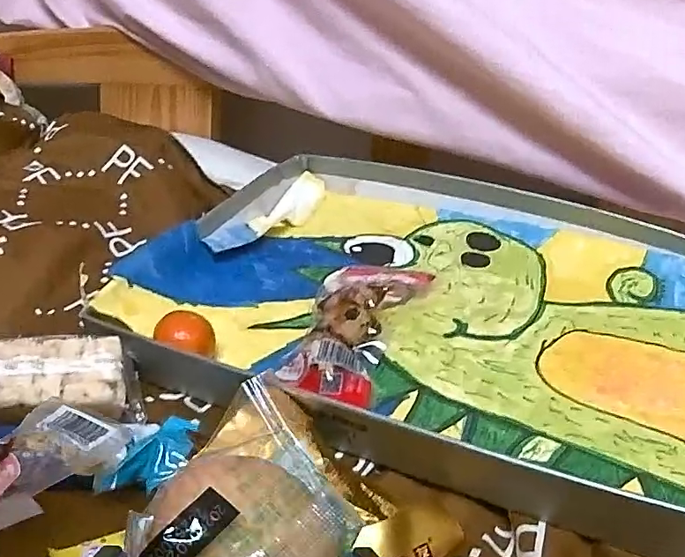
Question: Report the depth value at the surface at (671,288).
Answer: 397 millimeters

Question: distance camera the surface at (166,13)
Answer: 519 millimeters

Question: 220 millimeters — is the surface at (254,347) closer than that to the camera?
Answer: No

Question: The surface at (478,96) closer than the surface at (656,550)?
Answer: No

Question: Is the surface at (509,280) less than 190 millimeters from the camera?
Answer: No

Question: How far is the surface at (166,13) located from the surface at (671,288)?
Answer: 441 millimeters

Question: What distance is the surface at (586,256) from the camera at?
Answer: 427 millimeters

